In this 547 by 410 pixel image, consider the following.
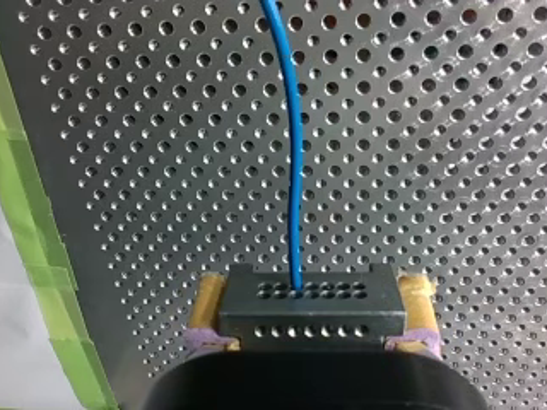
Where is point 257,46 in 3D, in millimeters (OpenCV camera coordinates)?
(-10, -98, 323)

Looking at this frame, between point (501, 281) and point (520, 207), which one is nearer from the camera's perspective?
point (520, 207)

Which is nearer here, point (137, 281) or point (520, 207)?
point (520, 207)

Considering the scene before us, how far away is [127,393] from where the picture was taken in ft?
1.788

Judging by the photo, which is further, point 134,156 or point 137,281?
point 137,281

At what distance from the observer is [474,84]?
0.314 meters

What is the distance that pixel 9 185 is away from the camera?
1.357 feet

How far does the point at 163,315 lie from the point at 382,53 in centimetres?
29.8

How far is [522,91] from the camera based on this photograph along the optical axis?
1.023 ft

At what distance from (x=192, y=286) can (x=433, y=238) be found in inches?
8.09

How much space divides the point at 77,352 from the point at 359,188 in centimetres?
33.5

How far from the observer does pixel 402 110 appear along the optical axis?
0.330 m

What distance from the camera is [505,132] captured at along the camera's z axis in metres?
0.328

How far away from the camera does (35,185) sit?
0.410 metres

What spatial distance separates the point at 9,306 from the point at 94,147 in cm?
21.3

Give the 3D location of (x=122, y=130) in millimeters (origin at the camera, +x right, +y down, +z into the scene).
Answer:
(-105, -52, 371)

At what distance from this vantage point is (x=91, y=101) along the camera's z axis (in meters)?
0.362

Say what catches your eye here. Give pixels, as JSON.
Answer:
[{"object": "blue cable", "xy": [293, 146]}, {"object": "dark perforated connector block", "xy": [311, 299]}]
